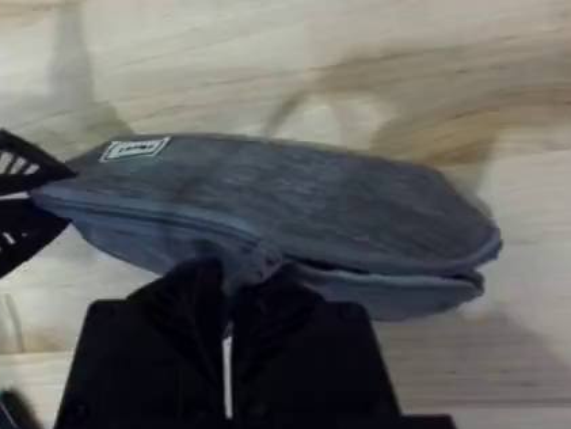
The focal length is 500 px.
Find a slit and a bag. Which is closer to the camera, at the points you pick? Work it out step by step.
Slit: pixel (394, 272), depth ≈ 19.4 cm
Bag: pixel (326, 204), depth ≈ 21.5 cm
Compare the depths: 19.4 < 21.5
Closer to the camera: slit
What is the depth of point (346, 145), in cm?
27.8
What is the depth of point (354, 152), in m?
0.278
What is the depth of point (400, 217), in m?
0.211
